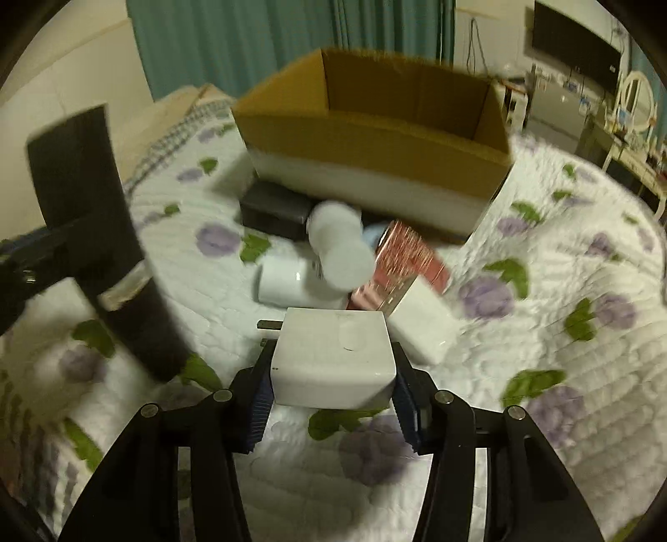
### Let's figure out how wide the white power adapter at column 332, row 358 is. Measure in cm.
approximately 4.9 cm

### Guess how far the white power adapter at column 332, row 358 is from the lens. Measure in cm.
approximately 9.9 cm

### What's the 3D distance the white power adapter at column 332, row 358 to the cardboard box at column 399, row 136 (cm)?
approximately 13.8 cm

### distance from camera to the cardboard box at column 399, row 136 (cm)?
approximately 14.4 cm

